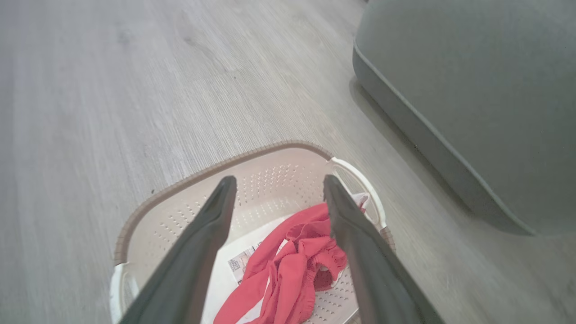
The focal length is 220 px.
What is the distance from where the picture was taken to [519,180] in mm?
347

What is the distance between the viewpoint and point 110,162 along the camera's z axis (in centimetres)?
42.9

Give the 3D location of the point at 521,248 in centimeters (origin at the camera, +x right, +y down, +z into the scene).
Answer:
(55.8, 22.2, 48.4)

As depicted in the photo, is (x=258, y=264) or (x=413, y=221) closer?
(x=258, y=264)

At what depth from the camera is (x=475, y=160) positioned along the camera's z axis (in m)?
0.40

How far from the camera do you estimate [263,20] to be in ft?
2.49

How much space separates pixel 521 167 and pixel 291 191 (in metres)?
0.39

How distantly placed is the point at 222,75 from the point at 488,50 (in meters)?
0.56

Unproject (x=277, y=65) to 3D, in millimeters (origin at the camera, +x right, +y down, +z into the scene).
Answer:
(-25, -264, 652)

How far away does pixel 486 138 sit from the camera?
14.53 inches

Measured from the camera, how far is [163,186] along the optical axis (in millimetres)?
424

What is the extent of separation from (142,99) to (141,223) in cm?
38.1

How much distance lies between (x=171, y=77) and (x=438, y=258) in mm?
748

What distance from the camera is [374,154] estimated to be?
546mm

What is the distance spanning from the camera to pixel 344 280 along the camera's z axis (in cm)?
32.6

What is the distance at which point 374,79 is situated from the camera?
52.9cm

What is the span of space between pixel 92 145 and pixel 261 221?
1.249ft

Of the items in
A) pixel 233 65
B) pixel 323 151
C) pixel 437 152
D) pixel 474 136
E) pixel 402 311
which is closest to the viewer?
pixel 402 311

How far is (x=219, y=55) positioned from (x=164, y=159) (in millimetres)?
352

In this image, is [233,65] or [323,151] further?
[233,65]

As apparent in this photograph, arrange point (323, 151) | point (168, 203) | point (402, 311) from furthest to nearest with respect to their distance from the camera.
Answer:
point (323, 151) > point (168, 203) > point (402, 311)

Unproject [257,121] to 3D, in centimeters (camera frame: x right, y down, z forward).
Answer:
(-6.9, -8.0, 53.8)

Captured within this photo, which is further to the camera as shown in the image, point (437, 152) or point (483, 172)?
point (437, 152)
